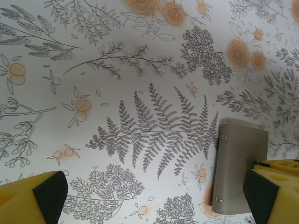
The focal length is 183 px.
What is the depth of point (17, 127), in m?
0.146
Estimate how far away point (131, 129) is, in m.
0.184
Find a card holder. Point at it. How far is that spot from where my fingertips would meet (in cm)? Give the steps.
Where the fingertips would meet: at (154, 179), depth: about 9.4 cm
Card holder: at (237, 172), depth: about 21.6 cm
Forward = object depth - fingertip depth = 21.6 - 9.4 = 12.2 cm
Right of the fingertips: about 10.2 cm
Down from the fingertips: about 3.8 cm
Distance = sqrt(forward^2 + right^2 + down^2) = sqrt(12.2^2 + 10.2^2 + 3.8^2) = 16.3 cm
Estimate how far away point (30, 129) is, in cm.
14.9
